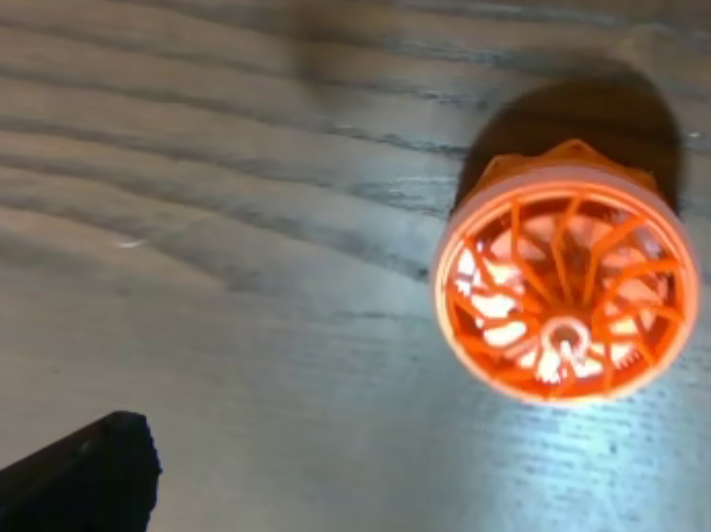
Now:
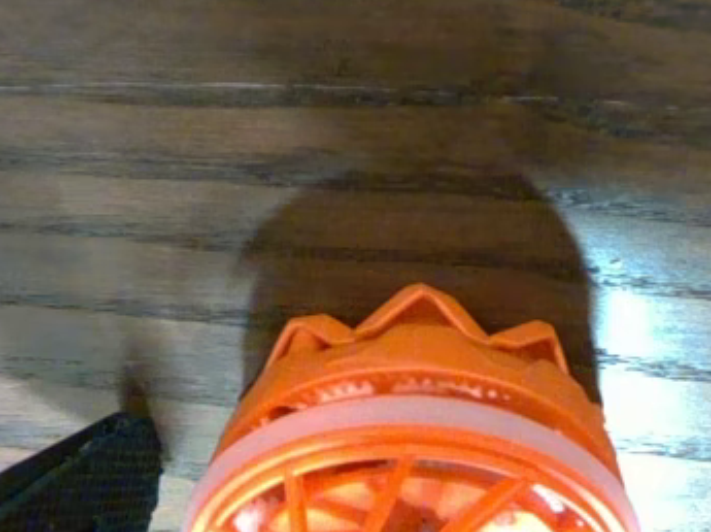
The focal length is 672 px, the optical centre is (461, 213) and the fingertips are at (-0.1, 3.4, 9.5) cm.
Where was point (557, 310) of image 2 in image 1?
[657, 163]
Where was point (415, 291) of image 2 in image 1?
[573, 141]
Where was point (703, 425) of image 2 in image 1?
out of view
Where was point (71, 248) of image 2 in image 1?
[375, 98]
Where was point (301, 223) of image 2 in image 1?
[512, 94]
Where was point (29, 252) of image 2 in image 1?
[351, 100]
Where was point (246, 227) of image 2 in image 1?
[479, 93]
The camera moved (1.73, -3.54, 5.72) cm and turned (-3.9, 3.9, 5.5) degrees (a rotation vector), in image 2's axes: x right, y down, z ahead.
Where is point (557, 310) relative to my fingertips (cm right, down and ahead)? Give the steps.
Match in image 1: (657, 163)
Lens distortion: small
With the camera's turn undone = (657, 163) rotated by (3.9, -3.9, -5.5) degrees = (602, 102)
Shift in y = 102 − 310 = -208 px
Pixels from centre = 102 − 213 = -111 px
Depth = (focal length × move down − pixels from centre × move ahead) / shift = (672 × (-3.54) − (-111) × 5.72) / (-208) = (-2378.88 − (-634.92)) / (-208) = -1743.96 / (-208) = 8.4 cm
Right of the camera = (x − centre x) × depth / focal length = (557 − 461) × 8.4 / 672 = 1.2 cm
Down from the camera = (y − centre y) × depth / focal length = (310 − 213) × 8.4 / 672 = 1.2 cm
From the fingertips = (right, down, depth) − fingertips = (1.2, 1.2, 8.4) − (-0.1, 3.4, 9.5) = (1.3, -2.2, -1.1) cm
Would closing now pinch that exact spot? no
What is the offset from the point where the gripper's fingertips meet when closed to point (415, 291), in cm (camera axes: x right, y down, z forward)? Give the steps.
Match in image 1: (573, 141)
Lens distortion: small
With the camera's turn undone = (573, 141) rotated by (3.9, -3.9, -5.5) degrees = (518, 87)
Shift in y = 87 − 291 = -204 px
Pixels from centre = 87 − 213 = -126 px
Depth = (focal length × move down − pixels from centre × move ahead) / shift = (672 × (-3.54) − (-126) × 5.72) / (-204) = (-2378.88 − (-720.72)) / (-204) = -1658.16 / (-204) = 8.1 cm
Right of the camera = (x − centre x) × depth / focal length = (415 − 461) × 8.1 / 672 = -0.6 cm
Down from the camera = (y − centre y) × depth / focal length = (291 − 213) × 8.1 / 672 = 0.9 cm
From the fingertips = (right, down, depth) − fingertips = (-0.6, 0.9, 8.1) − (-0.1, 3.4, 9.5) = (-0.5, -2.5, -1.4) cm
Would closing now pinch that exact spot? no
